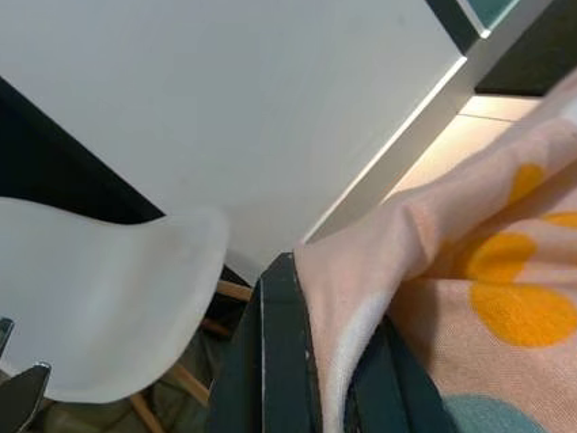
Prompt: Is the spot at (14, 101) at less than 23 inches from the camera? Reply YES or NO.
Response: NO

Prompt: Is the spot at (204, 226) at less than 100 inches from the camera? Reply YES or NO.
Response: YES

Prompt: Is the spot at (325, 215) at less than 30 inches from the camera? Reply YES or NO.
Response: NO

Prompt: Is the spot at (421, 250) at less than 5 inches from the camera? Reply YES or NO.
Response: YES

Prompt: Is the spot at (333, 382) at less than 1 inch from the camera? Reply YES or NO.
Response: NO

Prompt: Is the spot at (406, 224) at less than 3 inches from the camera? Reply YES or NO.
Response: NO

Prompt: Estimate the camera's range to the spot at (374, 285). No need to be exact.
Response: approx. 3 inches

